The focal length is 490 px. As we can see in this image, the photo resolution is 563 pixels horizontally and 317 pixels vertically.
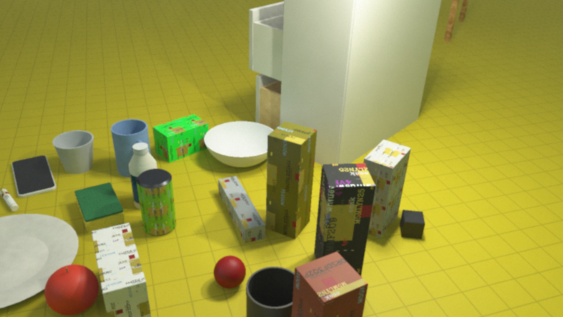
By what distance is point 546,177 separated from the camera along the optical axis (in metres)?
1.22

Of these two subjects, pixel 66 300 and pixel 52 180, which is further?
pixel 52 180

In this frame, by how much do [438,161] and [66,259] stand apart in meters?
0.90

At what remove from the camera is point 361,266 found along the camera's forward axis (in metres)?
0.89

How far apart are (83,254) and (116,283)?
0.23 meters

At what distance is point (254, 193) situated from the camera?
1.12 m

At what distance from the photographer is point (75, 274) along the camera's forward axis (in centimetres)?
78.1

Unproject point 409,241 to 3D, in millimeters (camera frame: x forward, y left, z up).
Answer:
(990, -260, -169)

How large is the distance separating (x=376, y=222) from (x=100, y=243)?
1.705 feet

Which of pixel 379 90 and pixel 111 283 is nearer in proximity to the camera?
pixel 111 283

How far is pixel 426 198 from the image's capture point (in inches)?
44.21

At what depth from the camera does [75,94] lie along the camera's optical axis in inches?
61.02

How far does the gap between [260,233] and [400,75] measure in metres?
0.60

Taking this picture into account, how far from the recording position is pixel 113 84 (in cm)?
162.4

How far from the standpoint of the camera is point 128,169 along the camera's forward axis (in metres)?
1.14

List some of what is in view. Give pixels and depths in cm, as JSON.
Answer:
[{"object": "box", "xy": [387, 183], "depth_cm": 92.8}, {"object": "can", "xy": [157, 201], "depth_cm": 93.3}, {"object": "sponge", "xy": [99, 207], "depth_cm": 99.8}]

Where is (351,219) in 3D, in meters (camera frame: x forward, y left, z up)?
(0.827, -0.119, -0.103)
